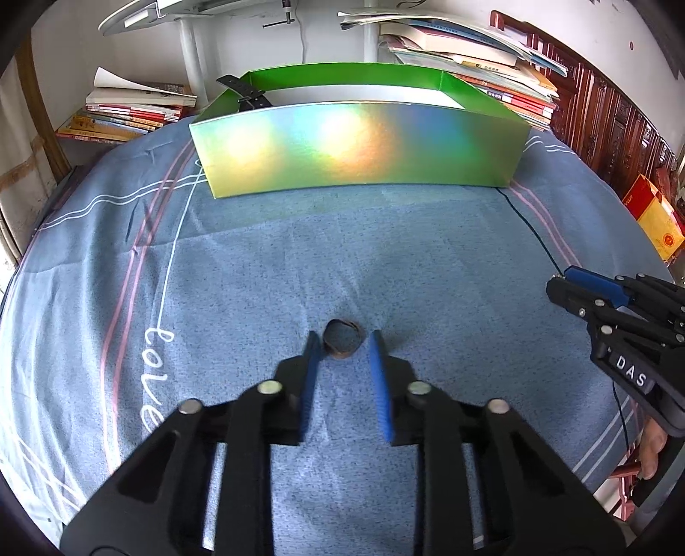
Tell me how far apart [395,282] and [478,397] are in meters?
0.081

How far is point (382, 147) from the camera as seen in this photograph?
0.582ft

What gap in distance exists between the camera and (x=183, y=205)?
0.203m

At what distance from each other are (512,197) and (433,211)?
0.096 meters

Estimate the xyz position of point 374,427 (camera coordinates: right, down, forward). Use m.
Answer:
(0.015, 0.071, 0.104)

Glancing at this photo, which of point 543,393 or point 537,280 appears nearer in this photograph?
point 543,393

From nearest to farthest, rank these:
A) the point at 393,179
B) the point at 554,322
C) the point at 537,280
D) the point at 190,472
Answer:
the point at 190,472 → the point at 554,322 → the point at 537,280 → the point at 393,179

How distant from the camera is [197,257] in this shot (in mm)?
165

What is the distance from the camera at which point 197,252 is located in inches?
6.60

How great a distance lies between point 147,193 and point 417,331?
289 millimetres

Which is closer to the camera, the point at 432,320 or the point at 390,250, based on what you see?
the point at 432,320

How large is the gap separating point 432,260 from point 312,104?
12.8cm

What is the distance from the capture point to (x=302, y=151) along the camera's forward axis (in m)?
0.175

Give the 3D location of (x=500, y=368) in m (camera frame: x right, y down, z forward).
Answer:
(0.086, 0.053, 0.117)

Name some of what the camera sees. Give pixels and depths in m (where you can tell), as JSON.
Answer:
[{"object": "plain band", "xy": [343, 340]}, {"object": "shiny green box", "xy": [355, 146], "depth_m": 0.175}]

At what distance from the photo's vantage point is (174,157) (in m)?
0.263

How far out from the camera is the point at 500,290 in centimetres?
14.7

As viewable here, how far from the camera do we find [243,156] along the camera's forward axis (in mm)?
172
